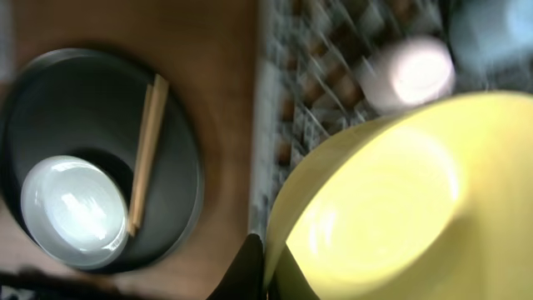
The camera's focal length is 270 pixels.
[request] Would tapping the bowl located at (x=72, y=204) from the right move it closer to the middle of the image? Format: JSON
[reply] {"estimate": "no"}
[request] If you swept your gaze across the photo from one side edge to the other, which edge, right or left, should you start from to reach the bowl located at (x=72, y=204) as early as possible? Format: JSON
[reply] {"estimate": "left"}
